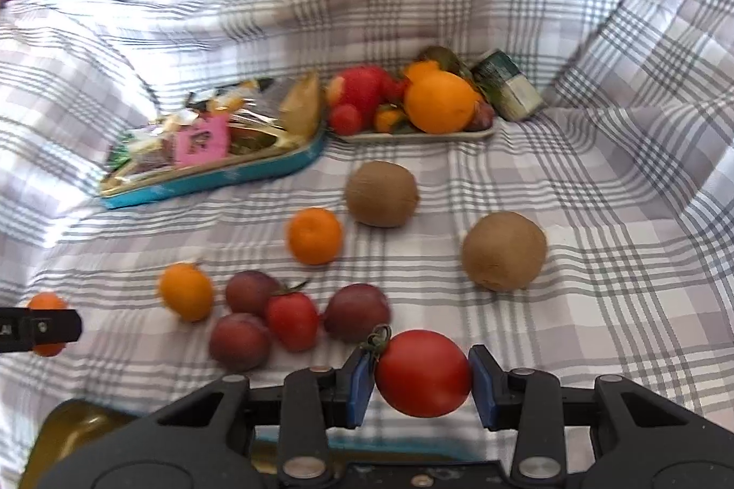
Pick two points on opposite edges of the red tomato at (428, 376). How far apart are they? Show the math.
Actual size ≈ 2.9 cm
Edge pixels: (382, 353), (466, 395)
Size in the image = √((466 - 382)² + (395 - 353)²) = 94 px
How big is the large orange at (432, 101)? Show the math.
Actual size ≈ 7.3 cm
Edge pixels: (405, 94), (474, 112)
Size in the image = √((474 - 405)² + (112 - 94)²) = 71 px
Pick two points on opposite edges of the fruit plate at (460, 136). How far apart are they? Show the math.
Actual size ≈ 17.6 cm
Edge pixels: (333, 137), (494, 132)
Size in the image = √((494 - 333)² + (137 - 132)²) = 161 px
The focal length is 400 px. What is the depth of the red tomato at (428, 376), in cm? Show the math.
Distance from the camera = focal length × actual size / size in the image = 400 × 2.9 / 94 = 12.3 cm
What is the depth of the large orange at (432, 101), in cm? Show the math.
Distance from the camera = focal length × actual size / size in the image = 400 × 7.3 / 71 = 41.1 cm
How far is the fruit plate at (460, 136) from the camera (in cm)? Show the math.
Distance from the camera = focal length × actual size / size in the image = 400 × 17.6 / 161 = 43.7 cm
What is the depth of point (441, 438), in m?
0.195
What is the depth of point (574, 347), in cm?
22.7
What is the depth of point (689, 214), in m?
0.281
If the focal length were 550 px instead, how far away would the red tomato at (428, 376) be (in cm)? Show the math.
Distance from the camera = focal length × actual size / size in the image = 550 × 2.9 / 94 = 17.0 cm
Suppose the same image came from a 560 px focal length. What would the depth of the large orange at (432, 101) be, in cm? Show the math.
Distance from the camera = focal length × actual size / size in the image = 560 × 7.3 / 71 = 57.6 cm
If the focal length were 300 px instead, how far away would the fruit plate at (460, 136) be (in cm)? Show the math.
Distance from the camera = focal length × actual size / size in the image = 300 × 17.6 / 161 = 32.8 cm
